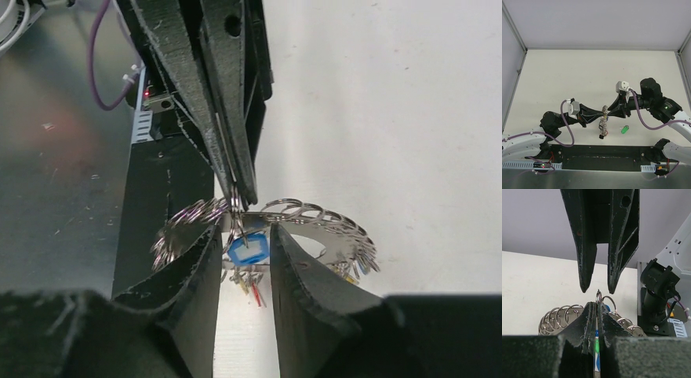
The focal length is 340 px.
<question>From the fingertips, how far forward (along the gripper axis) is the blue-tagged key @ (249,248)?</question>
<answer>6mm</answer>
